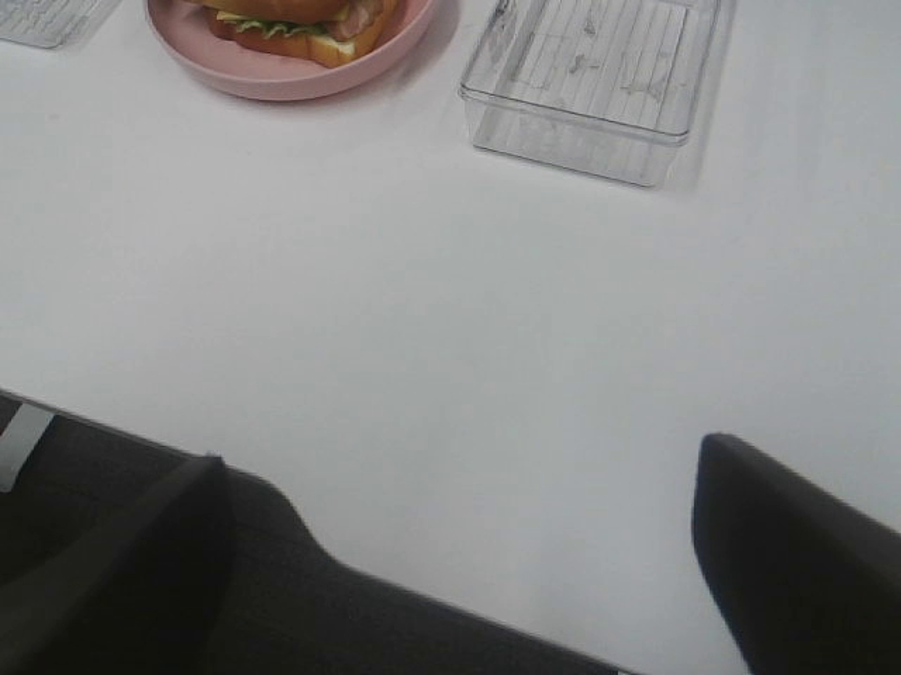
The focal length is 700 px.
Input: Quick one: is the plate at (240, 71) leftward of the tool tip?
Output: yes
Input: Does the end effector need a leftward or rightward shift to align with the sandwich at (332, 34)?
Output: left
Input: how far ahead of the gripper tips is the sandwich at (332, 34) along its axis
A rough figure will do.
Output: 40 cm
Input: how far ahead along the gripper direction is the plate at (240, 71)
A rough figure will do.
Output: 41 cm
